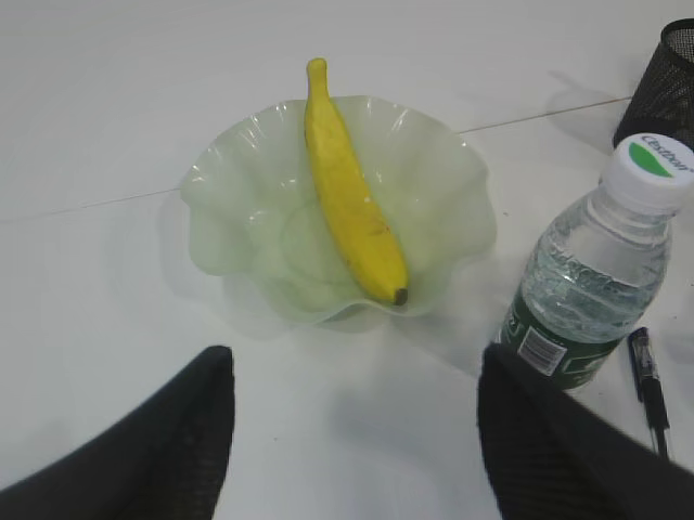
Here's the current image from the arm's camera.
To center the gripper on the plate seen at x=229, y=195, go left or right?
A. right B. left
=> B
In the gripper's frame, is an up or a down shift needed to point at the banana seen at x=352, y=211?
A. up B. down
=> B
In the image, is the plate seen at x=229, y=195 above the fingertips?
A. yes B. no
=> A
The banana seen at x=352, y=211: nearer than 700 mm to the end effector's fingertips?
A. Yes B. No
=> A
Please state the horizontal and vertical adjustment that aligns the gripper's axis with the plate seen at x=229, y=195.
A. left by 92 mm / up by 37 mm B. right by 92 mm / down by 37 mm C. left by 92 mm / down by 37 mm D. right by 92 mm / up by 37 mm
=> C
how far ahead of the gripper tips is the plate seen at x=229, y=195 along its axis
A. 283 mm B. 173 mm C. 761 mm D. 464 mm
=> A
